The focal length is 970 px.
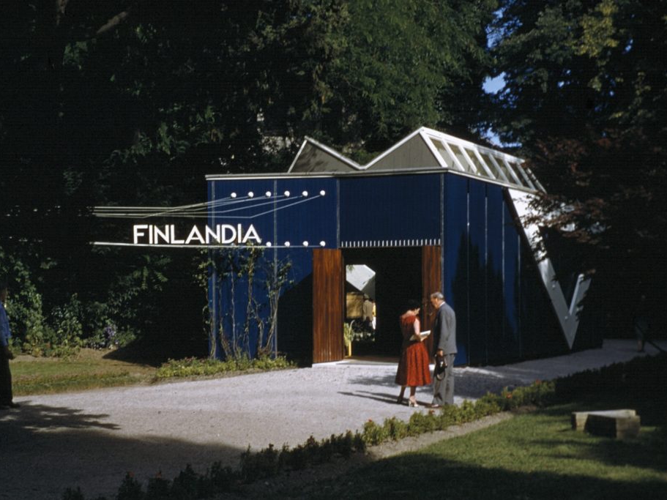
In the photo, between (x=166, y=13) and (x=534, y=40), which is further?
(x=534, y=40)

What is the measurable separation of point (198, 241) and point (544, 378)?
8697mm

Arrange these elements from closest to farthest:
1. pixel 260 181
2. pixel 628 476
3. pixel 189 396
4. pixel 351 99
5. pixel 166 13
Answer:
pixel 628 476 < pixel 166 13 < pixel 189 396 < pixel 260 181 < pixel 351 99

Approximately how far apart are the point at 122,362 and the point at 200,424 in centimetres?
1229

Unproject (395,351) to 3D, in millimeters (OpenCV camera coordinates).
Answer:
(1627, 2674, 25734)

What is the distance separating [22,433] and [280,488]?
191 inches

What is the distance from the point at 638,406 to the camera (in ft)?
44.8

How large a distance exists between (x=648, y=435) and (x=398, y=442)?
2.86 meters

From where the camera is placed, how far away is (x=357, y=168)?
24584 mm

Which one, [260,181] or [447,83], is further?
[447,83]

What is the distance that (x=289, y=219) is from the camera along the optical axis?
22430 mm

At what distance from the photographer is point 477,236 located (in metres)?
22.4

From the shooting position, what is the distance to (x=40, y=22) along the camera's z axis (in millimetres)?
9538

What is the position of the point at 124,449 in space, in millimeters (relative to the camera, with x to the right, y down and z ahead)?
(-2315, 2209, 10723)

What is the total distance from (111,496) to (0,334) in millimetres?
7216

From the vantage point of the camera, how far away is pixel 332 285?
21.6 m

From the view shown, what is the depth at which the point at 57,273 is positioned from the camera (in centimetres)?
2578

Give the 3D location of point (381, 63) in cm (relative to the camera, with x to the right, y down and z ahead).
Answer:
(153, -602, 3133)

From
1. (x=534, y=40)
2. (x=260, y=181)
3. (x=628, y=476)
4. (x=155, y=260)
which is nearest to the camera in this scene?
(x=628, y=476)

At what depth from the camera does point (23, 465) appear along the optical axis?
31.6 ft

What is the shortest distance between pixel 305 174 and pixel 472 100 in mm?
21318

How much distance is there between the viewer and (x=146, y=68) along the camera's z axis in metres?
11.0
